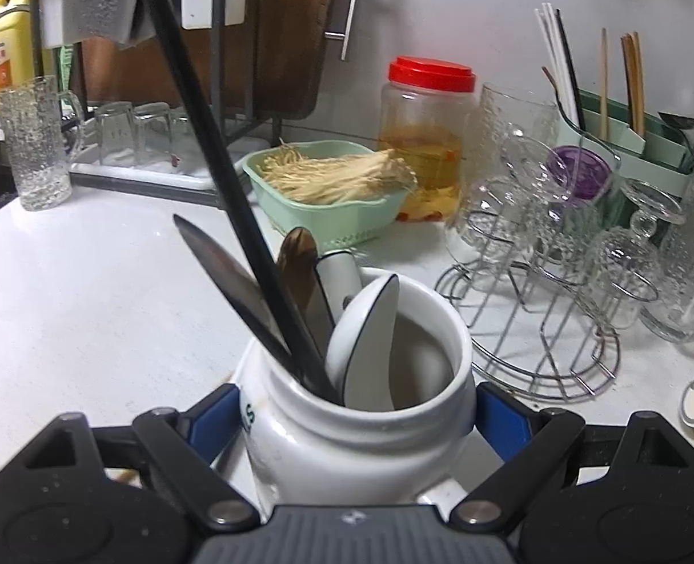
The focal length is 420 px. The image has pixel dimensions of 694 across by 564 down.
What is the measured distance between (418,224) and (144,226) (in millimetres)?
291

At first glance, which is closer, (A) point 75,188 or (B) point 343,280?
(B) point 343,280

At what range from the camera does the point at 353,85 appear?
484mm

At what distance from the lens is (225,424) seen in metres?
0.112

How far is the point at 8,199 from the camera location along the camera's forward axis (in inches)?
17.38

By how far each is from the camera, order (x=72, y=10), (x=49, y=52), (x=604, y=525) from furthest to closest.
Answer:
(x=49, y=52) > (x=72, y=10) > (x=604, y=525)

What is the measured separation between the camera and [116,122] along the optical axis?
47.3cm

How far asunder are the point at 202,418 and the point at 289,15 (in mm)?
444

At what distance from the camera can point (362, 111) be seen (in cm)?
50.3

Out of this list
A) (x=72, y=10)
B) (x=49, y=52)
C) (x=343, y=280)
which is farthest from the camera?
(x=49, y=52)

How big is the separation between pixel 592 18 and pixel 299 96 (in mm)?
350

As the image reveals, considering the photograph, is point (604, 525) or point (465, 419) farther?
point (465, 419)

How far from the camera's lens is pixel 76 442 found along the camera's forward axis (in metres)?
0.069

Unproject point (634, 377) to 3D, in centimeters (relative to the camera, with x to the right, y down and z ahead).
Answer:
(23.8, 7.9, 28.4)

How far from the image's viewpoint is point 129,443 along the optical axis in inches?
3.03

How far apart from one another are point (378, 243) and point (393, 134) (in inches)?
4.60

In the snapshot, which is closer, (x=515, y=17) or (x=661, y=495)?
(x=661, y=495)

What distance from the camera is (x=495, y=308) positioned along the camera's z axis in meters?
0.339

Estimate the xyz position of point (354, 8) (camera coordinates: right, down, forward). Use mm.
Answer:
(7, -294, 384)

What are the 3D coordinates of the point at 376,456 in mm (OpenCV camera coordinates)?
(7, 43, 97)

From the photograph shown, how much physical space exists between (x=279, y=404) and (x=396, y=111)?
0.370m

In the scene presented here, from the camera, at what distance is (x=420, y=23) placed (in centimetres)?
41.6

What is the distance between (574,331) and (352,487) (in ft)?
0.965
